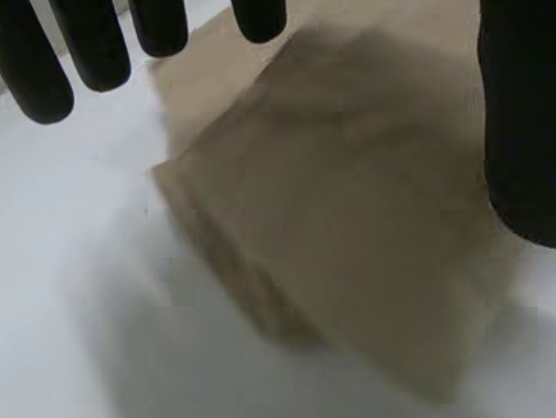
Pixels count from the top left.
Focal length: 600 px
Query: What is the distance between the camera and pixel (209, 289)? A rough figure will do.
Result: around 30 centimetres
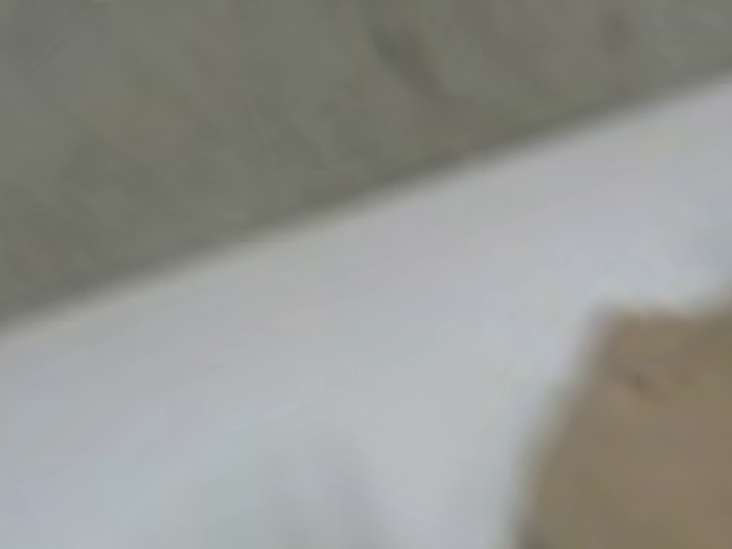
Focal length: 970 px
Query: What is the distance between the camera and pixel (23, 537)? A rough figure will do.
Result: around 52 centimetres
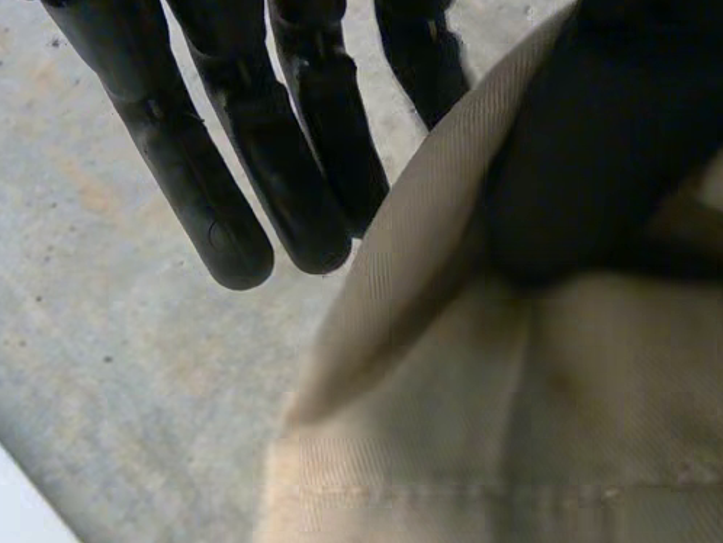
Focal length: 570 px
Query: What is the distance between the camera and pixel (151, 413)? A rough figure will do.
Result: around 52 centimetres
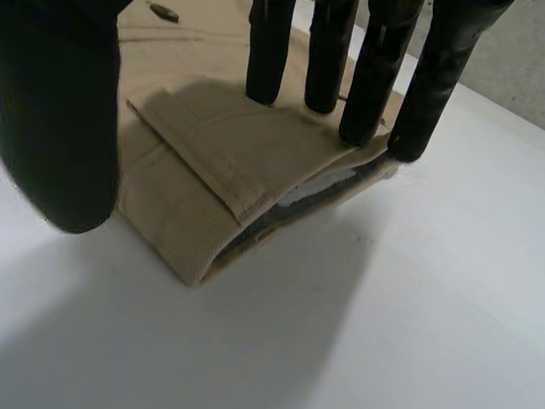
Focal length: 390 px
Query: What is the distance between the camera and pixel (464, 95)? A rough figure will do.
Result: around 57 centimetres
